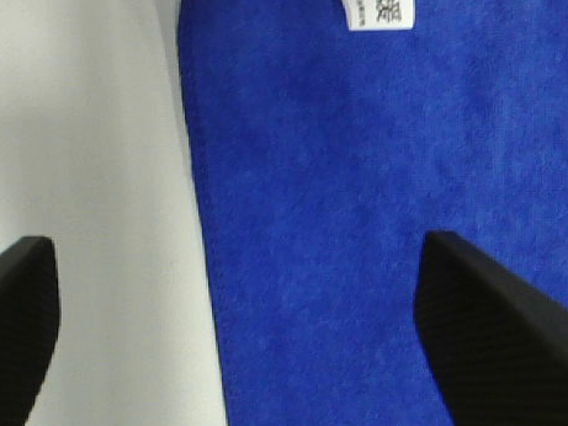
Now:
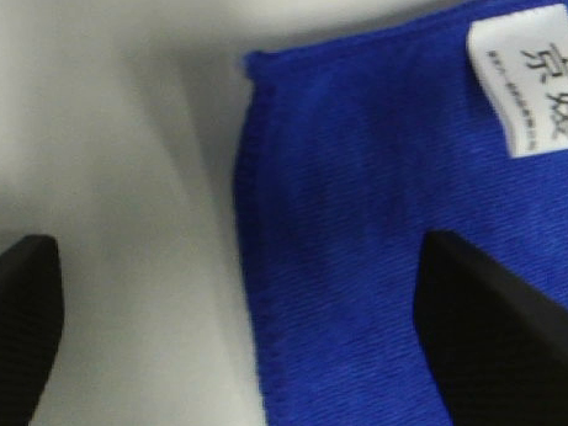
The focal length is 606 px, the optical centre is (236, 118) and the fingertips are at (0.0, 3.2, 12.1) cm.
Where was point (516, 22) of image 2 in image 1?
out of view
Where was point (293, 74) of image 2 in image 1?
out of view
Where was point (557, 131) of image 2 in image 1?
[380, 16]
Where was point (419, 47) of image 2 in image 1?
out of view
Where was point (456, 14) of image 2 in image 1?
out of view
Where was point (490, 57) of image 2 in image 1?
out of view
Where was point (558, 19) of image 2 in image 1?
out of view
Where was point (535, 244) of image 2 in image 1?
[379, 103]
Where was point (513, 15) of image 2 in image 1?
out of view
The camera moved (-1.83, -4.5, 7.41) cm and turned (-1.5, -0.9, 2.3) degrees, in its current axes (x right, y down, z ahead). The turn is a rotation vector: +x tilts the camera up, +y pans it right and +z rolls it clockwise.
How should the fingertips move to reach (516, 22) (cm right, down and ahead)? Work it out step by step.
Same point in image 1: out of view, so can't triangulate
Depth ≈ 14.1 cm
Right of the camera = (x − centre x) × depth ÷ focal length = (516 − 236) × 14.1 ÷ 606 = 6.5 cm
Down from the camera = (y − centre y) × depth ÷ focal length = (22 − 118) × 14.1 ÷ 606 = -2.2 cm
Offset = (right, down, depth) − fingertips = (6.5, -2.2, 14.1) − (0.0, 3.2, 12.1) = (6.5, -5.4, 2.0) cm
Between the fingers? no
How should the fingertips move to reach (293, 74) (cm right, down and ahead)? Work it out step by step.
Same point in image 1: out of view, so can't triangulate
Depth ≈ 13.0 cm
Right of the camera = (x − centre x) × depth ÷ focal length = (293 − 236) × 13.0 ÷ 606 = 1.2 cm
Down from the camera = (y − centre y) × depth ÷ focal length = (74 − 118) × 13.0 ÷ 606 = -0.9 cm
Offset = (right, down, depth) − fingertips = (1.2, -0.9, 13.0) − (0.0, 3.2, 12.1) = (1.2, -4.1, 0.9) cm
Between the fingers? no
